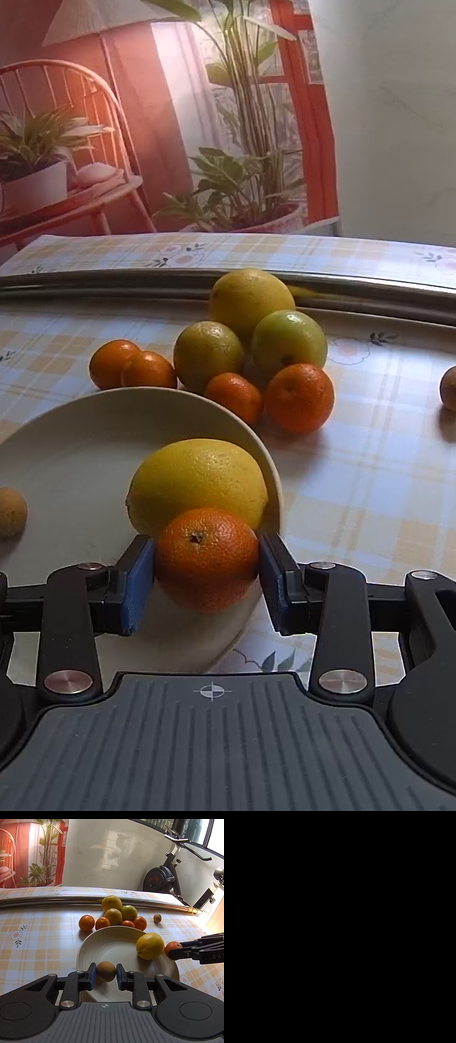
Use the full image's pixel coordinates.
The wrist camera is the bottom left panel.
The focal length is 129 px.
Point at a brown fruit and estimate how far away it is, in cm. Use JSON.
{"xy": [106, 971], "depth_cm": 13.9}
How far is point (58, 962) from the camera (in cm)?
22.1
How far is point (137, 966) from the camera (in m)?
0.24
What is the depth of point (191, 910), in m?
0.51
